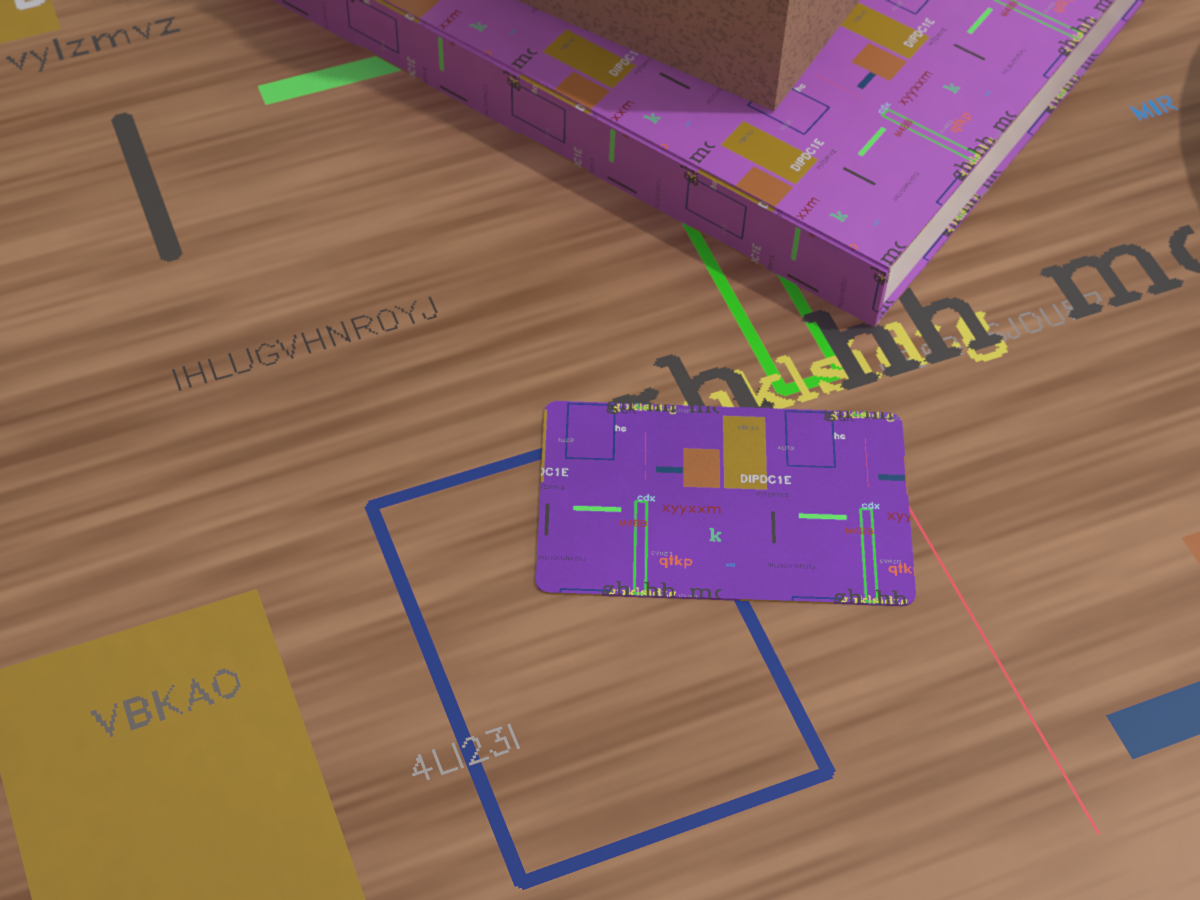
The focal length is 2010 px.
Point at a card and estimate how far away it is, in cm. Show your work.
Location: (724, 504)
Edge pixels: (540, 497), (908, 509)
Size in pixels = √((908 - 540)² + (509 - 497)²) = 368 px
True size ≈ 8.6 cm
Depth = focal length × true size / size in pixels = 2010 × 8.6 / 368 = 47.0 cm
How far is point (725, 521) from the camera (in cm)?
46.4
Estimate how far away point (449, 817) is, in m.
0.420
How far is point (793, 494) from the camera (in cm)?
46.9
